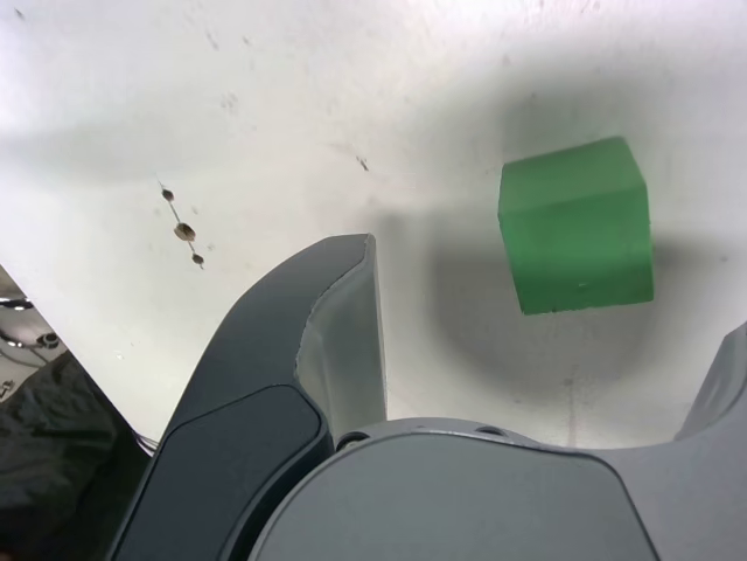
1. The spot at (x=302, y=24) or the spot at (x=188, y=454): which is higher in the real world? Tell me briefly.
It's the spot at (x=188, y=454).
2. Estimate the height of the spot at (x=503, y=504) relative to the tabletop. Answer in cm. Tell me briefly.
It's 13.7 centimetres up.
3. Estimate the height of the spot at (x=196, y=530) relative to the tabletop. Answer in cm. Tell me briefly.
Its height is 14.6 centimetres.
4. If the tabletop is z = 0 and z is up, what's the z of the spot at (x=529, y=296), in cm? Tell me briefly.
It's 4.1 centimetres up.
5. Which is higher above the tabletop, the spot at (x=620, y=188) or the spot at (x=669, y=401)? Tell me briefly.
It's the spot at (x=620, y=188).
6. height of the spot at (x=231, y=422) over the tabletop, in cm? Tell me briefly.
It's 13.0 centimetres up.
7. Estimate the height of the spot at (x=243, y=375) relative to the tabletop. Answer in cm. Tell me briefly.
It's 12.1 centimetres up.
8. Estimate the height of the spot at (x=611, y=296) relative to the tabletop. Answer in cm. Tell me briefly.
It's 4.1 centimetres up.
